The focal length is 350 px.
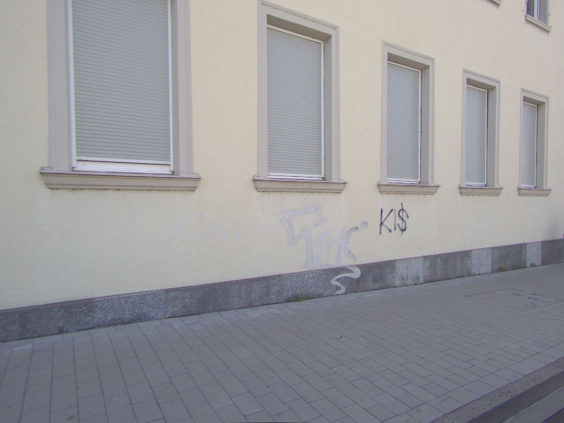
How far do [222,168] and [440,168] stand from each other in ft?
15.2

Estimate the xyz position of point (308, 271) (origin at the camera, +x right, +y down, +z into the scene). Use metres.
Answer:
(0.40, 0.87, 5.26)

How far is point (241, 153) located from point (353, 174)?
202cm

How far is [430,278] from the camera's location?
680cm

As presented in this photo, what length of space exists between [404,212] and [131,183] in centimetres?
468

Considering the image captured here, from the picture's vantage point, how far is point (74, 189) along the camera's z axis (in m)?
3.57

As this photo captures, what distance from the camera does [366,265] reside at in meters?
5.86

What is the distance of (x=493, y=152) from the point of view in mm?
8051

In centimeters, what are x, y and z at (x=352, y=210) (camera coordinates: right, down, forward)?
(114, -1, 567)

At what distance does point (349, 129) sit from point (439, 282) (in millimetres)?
3296

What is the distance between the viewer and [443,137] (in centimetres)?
697

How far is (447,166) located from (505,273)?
264cm

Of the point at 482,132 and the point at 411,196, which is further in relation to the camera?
the point at 482,132

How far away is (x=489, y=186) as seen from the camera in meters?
7.83

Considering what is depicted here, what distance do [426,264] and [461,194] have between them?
1.72 meters

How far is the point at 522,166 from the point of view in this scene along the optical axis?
30.2ft

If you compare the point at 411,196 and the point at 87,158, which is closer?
the point at 87,158

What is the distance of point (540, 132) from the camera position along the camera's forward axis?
928 cm

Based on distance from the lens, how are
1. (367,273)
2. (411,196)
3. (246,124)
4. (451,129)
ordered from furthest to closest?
(451,129), (411,196), (367,273), (246,124)

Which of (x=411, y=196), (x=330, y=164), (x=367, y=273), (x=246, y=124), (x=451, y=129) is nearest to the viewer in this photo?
(x=246, y=124)

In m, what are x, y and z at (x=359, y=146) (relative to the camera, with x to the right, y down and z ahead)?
(1.26, -1.02, 5.72)

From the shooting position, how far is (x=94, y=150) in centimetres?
381
